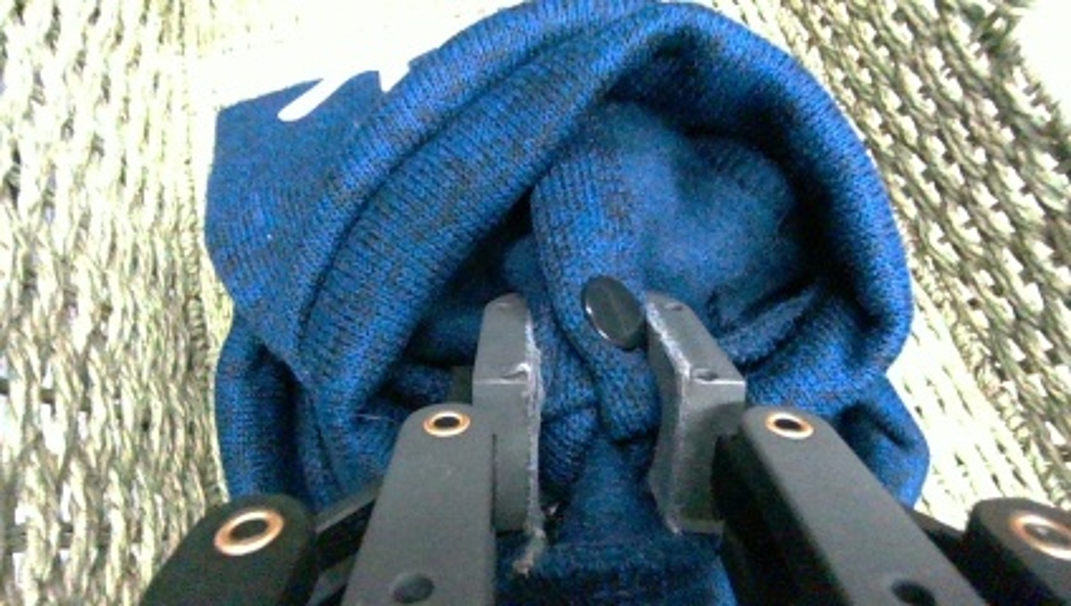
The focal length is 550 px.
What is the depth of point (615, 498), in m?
0.085
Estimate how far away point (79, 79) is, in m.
0.160
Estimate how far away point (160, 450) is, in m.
0.151
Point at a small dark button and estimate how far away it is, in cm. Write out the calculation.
Pixel: (612, 306)
Opposite edges: (588, 282), (640, 344)
Size in pixels = sqrt((640 - 588)^2 + (344 - 282)^2) = 81 px
Actual size: about 1.3 cm
Depth = focal length * actual size / size in pixels = 550 * 1.3 / 81 = 8.8 cm
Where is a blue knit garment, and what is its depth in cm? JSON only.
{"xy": [607, 140], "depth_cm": 9.1}
